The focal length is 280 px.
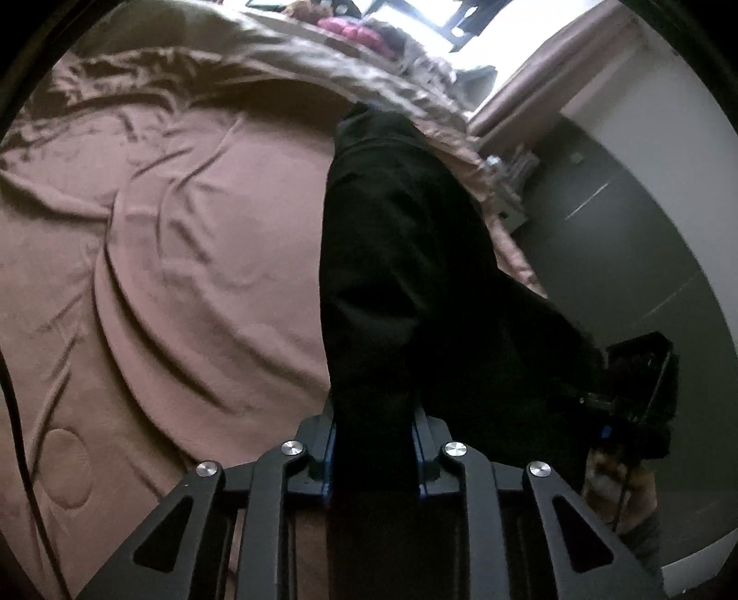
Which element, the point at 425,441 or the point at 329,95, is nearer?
the point at 425,441

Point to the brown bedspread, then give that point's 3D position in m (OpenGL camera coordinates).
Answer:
[184, 258], at (-0.159, 0.052, -0.198)

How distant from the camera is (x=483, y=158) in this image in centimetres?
131.8

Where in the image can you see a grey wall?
(622,221)

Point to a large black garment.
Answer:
[415, 258]

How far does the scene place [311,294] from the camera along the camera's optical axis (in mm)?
254

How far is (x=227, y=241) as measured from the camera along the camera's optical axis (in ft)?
0.760

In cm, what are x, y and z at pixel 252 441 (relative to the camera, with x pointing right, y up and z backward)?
(-7.7, -8.0, -16.0)

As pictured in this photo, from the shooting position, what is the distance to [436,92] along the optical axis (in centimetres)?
118.9

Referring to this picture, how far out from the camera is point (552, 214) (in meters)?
1.292

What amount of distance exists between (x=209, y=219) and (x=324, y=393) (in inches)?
7.84

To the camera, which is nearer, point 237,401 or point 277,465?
point 277,465

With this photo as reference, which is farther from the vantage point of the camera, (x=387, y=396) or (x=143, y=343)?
(x=143, y=343)

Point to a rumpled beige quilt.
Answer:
(295,60)

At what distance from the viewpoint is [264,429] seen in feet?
0.554

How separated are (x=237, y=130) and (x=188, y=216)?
9.40 inches

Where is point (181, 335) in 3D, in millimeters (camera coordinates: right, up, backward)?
(-135, -11, -168)

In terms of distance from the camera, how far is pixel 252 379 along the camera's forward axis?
0.184 metres

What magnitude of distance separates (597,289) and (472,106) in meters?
1.321

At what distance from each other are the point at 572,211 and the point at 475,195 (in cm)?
104.1

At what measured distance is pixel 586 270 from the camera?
3.716 feet
